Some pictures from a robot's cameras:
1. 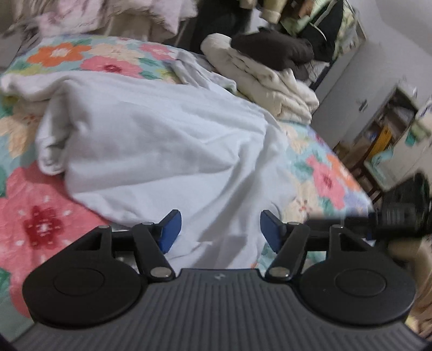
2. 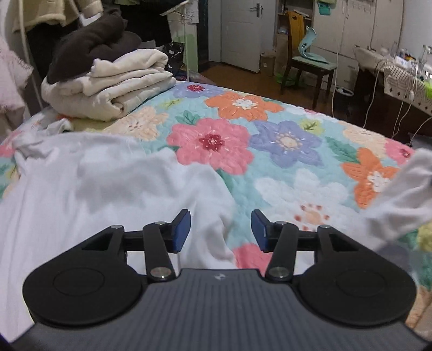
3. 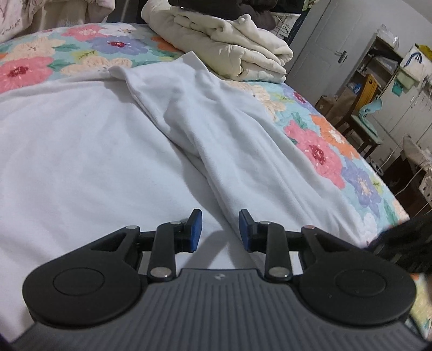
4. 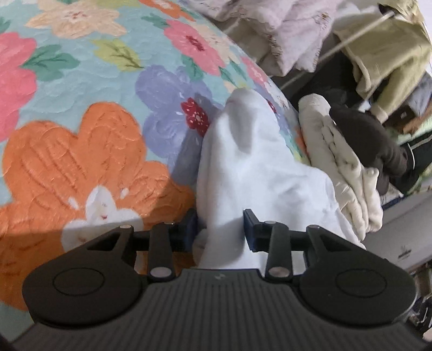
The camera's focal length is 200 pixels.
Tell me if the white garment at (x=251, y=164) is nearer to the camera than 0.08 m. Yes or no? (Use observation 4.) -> no
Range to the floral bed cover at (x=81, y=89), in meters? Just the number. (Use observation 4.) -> 0.125
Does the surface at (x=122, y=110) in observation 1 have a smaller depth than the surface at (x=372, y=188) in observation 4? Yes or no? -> yes
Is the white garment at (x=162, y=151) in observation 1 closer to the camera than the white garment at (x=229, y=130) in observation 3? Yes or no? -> yes
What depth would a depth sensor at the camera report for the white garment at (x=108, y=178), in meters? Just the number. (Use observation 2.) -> 0.280
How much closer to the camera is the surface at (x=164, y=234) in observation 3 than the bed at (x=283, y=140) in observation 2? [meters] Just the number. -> 0.292
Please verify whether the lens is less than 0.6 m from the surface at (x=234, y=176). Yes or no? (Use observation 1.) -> yes
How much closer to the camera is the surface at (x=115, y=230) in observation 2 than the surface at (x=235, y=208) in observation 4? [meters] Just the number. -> 0.062
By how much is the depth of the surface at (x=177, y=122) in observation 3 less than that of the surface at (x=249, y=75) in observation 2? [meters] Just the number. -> 2.309
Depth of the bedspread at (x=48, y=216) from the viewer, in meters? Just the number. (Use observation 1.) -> 0.137
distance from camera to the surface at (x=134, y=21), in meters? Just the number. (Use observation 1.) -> 0.691
